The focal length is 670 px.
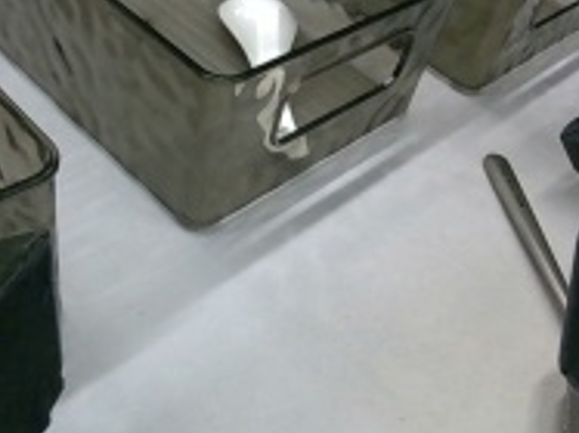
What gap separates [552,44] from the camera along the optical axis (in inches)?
16.87

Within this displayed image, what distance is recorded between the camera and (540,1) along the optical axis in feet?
1.160

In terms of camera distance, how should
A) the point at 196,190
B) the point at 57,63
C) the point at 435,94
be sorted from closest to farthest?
the point at 196,190
the point at 57,63
the point at 435,94

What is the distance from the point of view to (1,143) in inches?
7.97

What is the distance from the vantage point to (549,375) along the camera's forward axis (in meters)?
0.257

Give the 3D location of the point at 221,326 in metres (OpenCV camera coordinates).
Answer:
(-0.025, 0.040, 0.242)

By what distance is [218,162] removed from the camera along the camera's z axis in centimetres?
24.4

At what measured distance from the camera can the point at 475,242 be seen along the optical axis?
0.977 feet

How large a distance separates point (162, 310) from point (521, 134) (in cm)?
21.9

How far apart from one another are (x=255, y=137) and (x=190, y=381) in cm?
9.1

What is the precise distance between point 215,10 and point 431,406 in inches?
9.81

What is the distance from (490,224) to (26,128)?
0.208 metres

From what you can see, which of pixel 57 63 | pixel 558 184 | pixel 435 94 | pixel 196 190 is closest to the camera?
pixel 196 190

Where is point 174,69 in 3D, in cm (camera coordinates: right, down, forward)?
(-3.9, -4.9, 22.4)

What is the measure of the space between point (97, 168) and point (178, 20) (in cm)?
12.3

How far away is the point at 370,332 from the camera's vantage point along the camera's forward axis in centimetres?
25.4

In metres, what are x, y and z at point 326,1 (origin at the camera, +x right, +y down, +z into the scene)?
(0.019, -0.116, 0.363)

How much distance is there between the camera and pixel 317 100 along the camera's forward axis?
11.56 inches

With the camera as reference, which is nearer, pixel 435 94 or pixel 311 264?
pixel 311 264

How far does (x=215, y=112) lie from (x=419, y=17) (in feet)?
0.367

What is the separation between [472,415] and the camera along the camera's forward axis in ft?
0.781

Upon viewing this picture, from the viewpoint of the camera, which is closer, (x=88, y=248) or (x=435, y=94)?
(x=88, y=248)

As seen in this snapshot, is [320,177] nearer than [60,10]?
No
